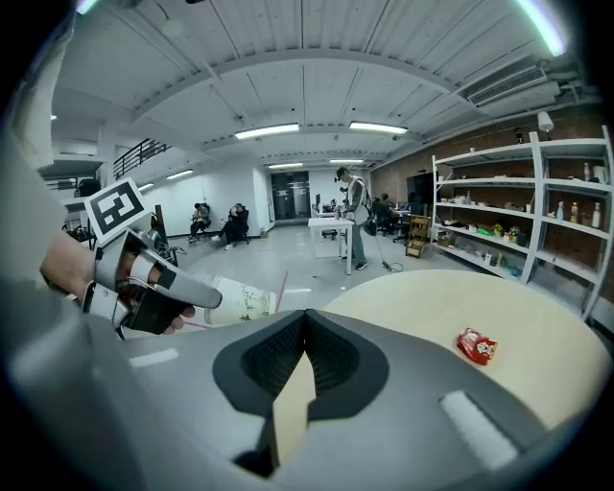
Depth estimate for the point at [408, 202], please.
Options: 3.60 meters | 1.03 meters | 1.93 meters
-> 3.60 meters
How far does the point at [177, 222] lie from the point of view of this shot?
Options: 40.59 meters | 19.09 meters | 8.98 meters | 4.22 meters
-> 4.22 meters
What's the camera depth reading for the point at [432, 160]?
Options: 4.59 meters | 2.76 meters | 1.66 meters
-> 2.76 meters
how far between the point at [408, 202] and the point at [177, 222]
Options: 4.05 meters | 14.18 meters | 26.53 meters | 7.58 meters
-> 7.58 meters
